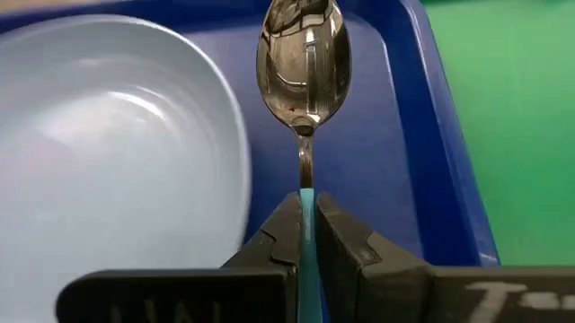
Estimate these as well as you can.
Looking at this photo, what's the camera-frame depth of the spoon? It's about 11.0 centimeters away.
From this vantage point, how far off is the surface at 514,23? 18.4 centimeters from the camera.
